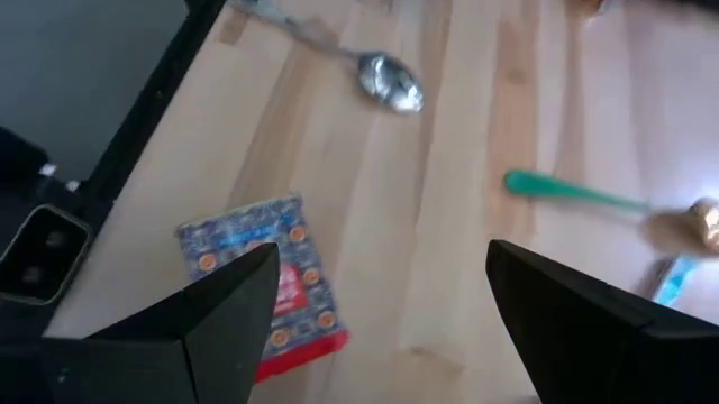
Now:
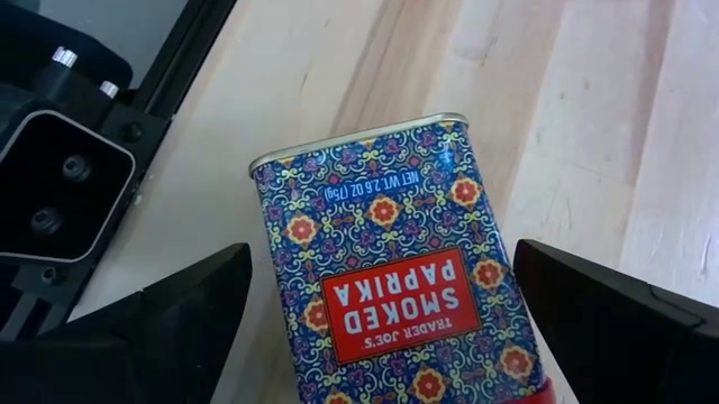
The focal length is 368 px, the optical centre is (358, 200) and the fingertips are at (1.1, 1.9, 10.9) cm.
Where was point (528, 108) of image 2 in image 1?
[350, 189]
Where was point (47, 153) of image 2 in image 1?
[39, 231]
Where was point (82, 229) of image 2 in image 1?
[53, 280]
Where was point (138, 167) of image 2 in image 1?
[90, 238]
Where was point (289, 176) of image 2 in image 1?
[199, 234]
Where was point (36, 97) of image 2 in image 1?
[38, 198]
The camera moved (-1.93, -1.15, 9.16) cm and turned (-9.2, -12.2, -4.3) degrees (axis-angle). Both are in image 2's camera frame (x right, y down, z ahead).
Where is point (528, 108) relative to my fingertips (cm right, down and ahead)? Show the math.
Match in image 1: (350, 189)
Lens distortion: small
With the camera's turn undone = (350, 189) rotated by (9.2, 12.2, 4.3) degrees = (433, 131)
Shift in x = 433 - 528 = -95 px
Pixels from centre = 433 - 358 = 75 px
Depth = (focal length * move right - pixels from centre * move ahead) / shift = (368 * (-1.93) - 75 * 9.16) / (-95) = (-710.24 - 687) / (-95) = -1397.24 / (-95) = 14.7 cm
Right of the camera = (x - centre x) * depth / focal length = (528 - 358) * 14.7 / 368 = 6.8 cm
Down from the camera = (y - centre y) * depth / focal length = (108 - 200) * 14.7 / 368 = -3.7 cm
Offset = (right, down, depth) - fingertips = (6.8, -3.7, 14.7) - (1.1, 1.9, 10.9) = (5.7, -5.6, 3.8) cm
Between the fingers? no
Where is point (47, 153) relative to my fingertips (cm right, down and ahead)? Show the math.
Match in image 1: (39, 231)
Lens distortion: small
With the camera's turn undone = (39, 231) rotated by (9.2, 12.2, 4.3) degrees = (156, 153)
Shift in x = 156 - 47 = 109 px
Pixels from centre = 156 - 358 = -202 px
Depth = (focal length * move right - pixels from centre * move ahead) / shift = (368 * (-1.93) - (-202) * 9.16) / 109 = (-710.24 - (-1850.32)) / 109 = 1140.08 / 109 = 10.5 cm
Right of the camera = (x - centre x) * depth / focal length = (47 - 358) * 10.5 / 368 = -8.9 cm
Down from the camera = (y - centre y) * depth / focal length = (153 - 200) * 10.5 / 368 = -1.3 cm
Offset = (right, down, depth) - fingertips = (-8.9, -1.3, 10.5) - (1.1, 1.9, 10.9) = (-10.0, -3.2, -0.4) cm
Between the fingers? no
